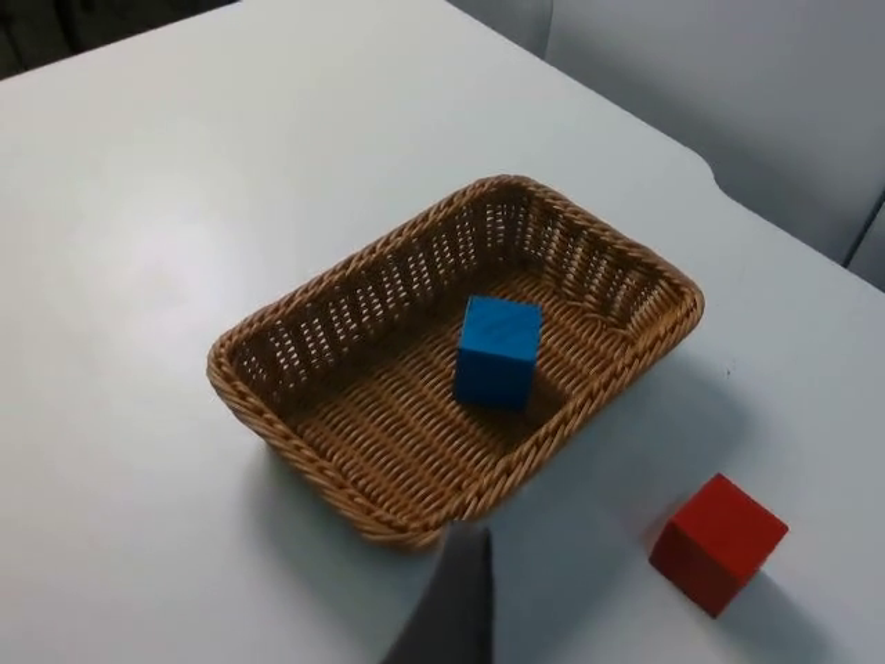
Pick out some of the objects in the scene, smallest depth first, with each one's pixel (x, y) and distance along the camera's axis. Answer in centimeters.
red cube: [715, 544]; 46.4 cm
blue cube: [498, 346]; 52.9 cm
brown wicker basket: [346, 375]; 57.8 cm

